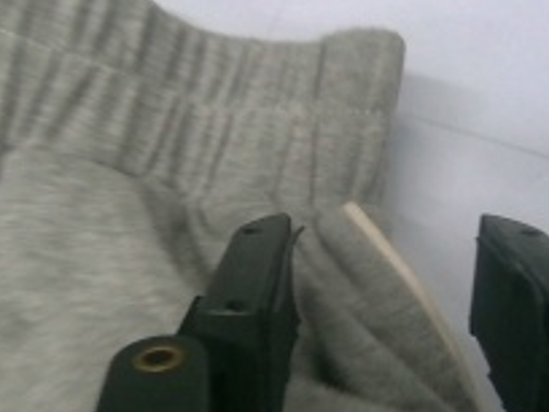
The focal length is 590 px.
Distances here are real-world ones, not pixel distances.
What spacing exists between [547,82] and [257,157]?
0.077 m

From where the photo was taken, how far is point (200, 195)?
0.536 feet

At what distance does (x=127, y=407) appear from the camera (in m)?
0.064

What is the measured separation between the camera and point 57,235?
16.7 centimetres

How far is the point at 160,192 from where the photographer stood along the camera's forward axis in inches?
6.55

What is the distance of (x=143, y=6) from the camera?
7.17 inches

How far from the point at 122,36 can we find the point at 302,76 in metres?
0.058

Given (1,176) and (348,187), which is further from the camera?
(1,176)

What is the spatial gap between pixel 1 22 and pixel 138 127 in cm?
5.9

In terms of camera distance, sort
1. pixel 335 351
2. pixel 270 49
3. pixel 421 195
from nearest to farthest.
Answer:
pixel 335 351 → pixel 421 195 → pixel 270 49

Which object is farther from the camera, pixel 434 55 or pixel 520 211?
pixel 434 55

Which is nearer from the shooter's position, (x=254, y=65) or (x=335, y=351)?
(x=335, y=351)

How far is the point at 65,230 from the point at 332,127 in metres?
0.078

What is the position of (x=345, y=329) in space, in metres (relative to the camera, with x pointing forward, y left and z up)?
(0.115, -0.014, -0.025)

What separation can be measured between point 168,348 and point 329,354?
0.156ft

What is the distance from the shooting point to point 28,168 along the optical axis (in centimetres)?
17.8

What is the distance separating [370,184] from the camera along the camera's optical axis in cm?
13.4

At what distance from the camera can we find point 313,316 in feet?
0.386

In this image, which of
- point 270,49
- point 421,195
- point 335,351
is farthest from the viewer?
point 270,49

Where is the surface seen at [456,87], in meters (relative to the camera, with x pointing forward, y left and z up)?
(0.148, -0.047, 0.030)

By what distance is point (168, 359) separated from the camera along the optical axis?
0.073m

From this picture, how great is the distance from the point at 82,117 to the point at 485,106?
0.113 m

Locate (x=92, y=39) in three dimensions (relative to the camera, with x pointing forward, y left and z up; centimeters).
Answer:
(18.2, 5.3, 4.9)
